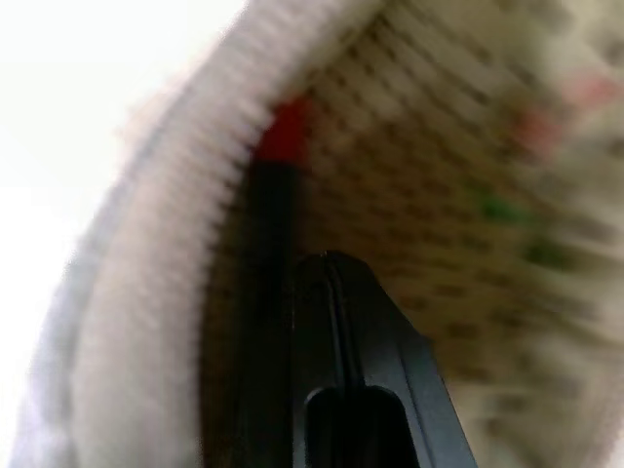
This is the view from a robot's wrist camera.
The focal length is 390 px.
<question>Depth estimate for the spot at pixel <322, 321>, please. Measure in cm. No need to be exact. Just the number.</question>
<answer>7</answer>
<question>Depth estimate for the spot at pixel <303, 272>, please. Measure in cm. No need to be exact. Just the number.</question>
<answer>7</answer>
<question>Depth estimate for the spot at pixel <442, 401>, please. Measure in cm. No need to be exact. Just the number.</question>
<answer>6</answer>
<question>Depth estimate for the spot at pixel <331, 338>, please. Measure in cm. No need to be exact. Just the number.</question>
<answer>6</answer>
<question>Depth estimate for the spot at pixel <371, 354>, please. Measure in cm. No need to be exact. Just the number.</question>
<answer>6</answer>
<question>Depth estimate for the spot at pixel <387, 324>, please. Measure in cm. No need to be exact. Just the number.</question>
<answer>7</answer>
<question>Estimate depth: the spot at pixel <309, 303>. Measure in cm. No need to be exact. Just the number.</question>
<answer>7</answer>
